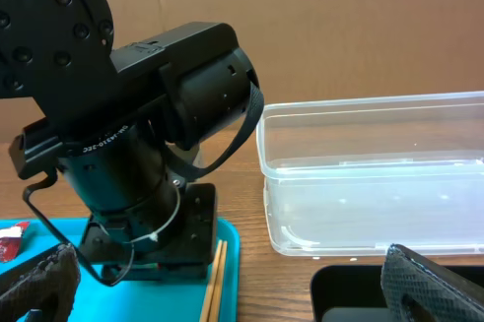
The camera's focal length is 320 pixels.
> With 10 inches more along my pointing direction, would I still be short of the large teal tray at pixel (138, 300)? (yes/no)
no
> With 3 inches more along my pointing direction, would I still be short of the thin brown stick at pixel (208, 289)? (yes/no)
yes
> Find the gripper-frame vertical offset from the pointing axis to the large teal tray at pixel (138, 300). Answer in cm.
down 19.0 centimetres
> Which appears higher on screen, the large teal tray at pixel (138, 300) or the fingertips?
the fingertips
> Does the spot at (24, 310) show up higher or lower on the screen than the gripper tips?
lower
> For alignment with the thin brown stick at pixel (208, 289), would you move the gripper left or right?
left
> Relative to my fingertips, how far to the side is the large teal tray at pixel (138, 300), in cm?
left 8.7 centimetres
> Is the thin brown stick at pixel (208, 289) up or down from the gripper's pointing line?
down
